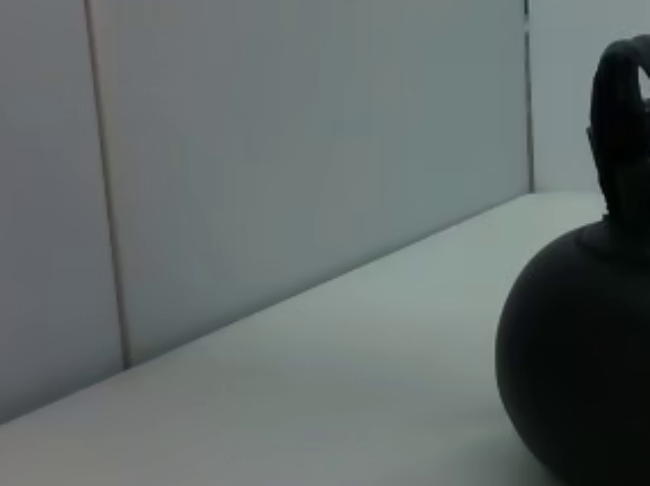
How far does the camera sit from the spot at 62,375? (Unit: millimetres) around 627 mm
What's the z-distance of the spot at 375,211 from the camera? (Unit: millimetres) around 812 mm
Give the 3D distance separating the spot at 477,452 and the spot at 42,176. (Unit: millimetres) around 222 mm
